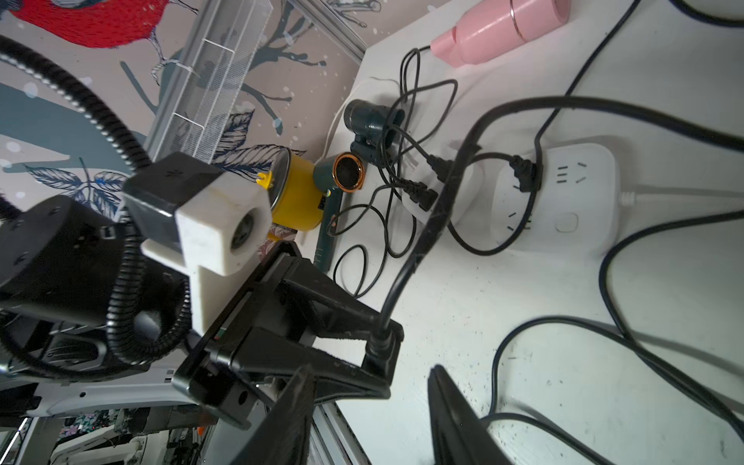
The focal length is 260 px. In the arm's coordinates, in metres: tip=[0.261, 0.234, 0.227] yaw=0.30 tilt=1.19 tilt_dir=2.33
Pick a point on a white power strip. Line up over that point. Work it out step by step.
White power strip: pixel (572, 226)
Going straight down, the gripper lands at: (562, 388)
Gap right in the image ≈ 0.052 m
Gap up in the image ≈ 0.111 m
Image right, in the arm's axes = (cos(yaw), sin(yaw)) = (cos(0.30), sin(0.30)) = (0.955, 0.296)
Image up, in the arm's axes = (-sin(yaw), cos(yaw)) = (-0.296, 0.955)
Move = gap right × image right + gap up × image up = 0.052 × (0.955, 0.296) + 0.111 × (-0.296, 0.955) = (0.017, 0.121) m
New position = tip + move = (0.261, 0.234) + (0.017, 0.121) = (0.278, 0.355) m
Distance to move = √(0.017² + 0.121²) = 0.122 m
Lined up already (within 0.02 m)? 0.122 ≥ 0.02, so no
